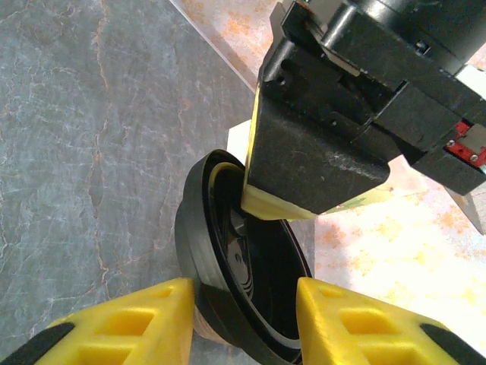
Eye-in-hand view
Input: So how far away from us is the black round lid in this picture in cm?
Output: 16.0 centimeters.
